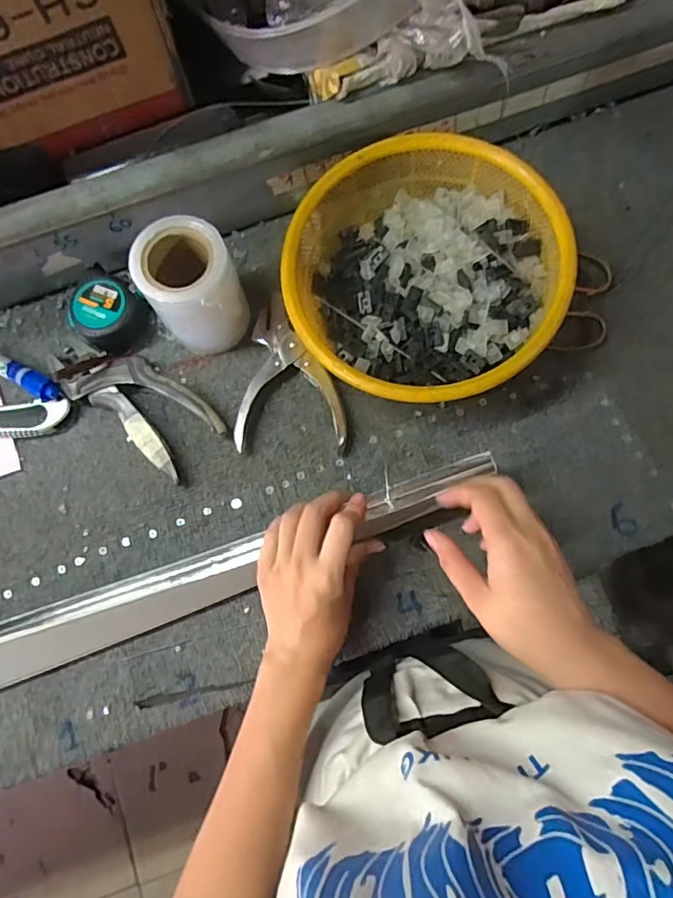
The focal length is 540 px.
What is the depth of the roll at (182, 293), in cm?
46.9
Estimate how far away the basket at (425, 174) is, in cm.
47.4
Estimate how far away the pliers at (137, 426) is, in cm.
49.2
